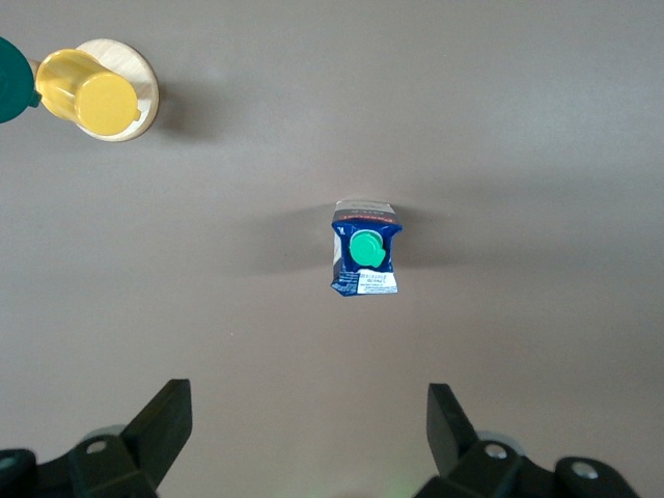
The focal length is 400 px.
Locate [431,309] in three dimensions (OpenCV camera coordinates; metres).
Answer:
(0.145, 0.085, 0.608)

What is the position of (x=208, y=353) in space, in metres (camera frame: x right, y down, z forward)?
(-0.203, 0.159, 0.639)

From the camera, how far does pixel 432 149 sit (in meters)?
0.555

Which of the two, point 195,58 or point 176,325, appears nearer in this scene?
point 195,58

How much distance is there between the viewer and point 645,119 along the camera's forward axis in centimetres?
53.6

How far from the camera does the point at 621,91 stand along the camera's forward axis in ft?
1.736

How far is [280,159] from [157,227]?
0.212m

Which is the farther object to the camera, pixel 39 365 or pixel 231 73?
pixel 39 365

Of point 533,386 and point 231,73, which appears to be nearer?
point 231,73

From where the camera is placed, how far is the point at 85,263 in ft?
2.008

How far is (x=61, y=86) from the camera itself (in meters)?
0.397

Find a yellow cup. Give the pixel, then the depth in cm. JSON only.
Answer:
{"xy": [99, 99], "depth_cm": 40.6}

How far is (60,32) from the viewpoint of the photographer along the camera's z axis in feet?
1.768

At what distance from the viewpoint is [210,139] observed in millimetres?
564

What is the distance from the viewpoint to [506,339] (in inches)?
24.17

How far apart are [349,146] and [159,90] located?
273 mm

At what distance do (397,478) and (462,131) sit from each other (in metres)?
0.569

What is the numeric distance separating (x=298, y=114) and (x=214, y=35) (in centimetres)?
15.1
